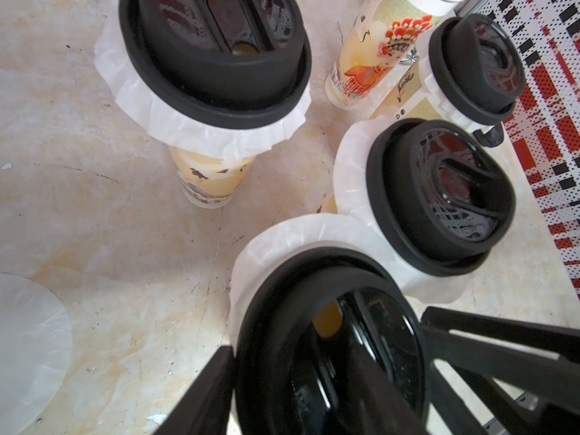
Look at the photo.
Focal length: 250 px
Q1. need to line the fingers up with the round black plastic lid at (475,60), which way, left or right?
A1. Measured against the claw, the round black plastic lid at (475,60) lies right.

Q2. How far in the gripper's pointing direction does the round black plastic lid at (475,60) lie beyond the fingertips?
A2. The forward offset of the round black plastic lid at (475,60) from the gripper's fingertips along the tool axis is 142mm.

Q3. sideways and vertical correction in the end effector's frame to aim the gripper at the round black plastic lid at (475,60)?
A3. The in-plane displacement from the gripper axis to the round black plastic lid at (475,60) amounts to 132mm to the right and 102mm up.

